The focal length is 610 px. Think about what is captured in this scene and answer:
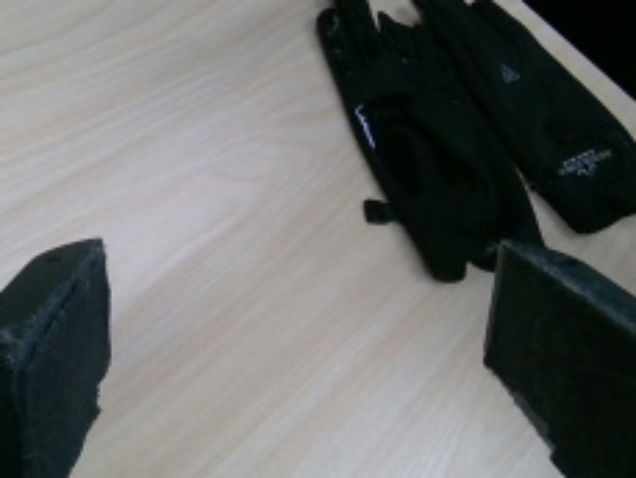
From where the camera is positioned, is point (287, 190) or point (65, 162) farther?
point (287, 190)

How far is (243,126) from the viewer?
0.327 metres

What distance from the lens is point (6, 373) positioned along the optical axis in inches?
2.48

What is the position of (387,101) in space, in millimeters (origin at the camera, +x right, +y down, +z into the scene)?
(40, -82, 367)

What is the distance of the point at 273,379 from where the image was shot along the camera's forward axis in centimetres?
26.6

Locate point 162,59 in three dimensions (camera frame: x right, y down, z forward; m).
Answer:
(-0.087, -0.100, 0.328)

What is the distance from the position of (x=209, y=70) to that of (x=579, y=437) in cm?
29.6

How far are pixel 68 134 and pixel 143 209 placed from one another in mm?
53

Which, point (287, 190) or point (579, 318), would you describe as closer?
point (579, 318)

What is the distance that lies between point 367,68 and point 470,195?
0.099 metres

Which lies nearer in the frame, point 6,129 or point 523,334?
point 523,334

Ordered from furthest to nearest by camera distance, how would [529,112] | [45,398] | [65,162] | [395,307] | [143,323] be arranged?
[529,112]
[395,307]
[65,162]
[143,323]
[45,398]

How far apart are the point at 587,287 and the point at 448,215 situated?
0.252m

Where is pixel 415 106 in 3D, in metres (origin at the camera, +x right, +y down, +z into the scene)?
(0.057, -0.079, 0.369)

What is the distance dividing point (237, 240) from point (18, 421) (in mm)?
228

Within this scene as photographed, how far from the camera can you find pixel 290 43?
37.4 centimetres

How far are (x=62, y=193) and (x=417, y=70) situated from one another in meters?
0.232

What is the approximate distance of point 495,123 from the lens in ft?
1.297

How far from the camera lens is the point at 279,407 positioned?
0.260 metres

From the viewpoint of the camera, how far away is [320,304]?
29.3 centimetres

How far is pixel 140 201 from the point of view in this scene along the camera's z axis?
0.281 metres

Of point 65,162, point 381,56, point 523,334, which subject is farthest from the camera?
point 381,56

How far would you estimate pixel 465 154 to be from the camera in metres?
0.362
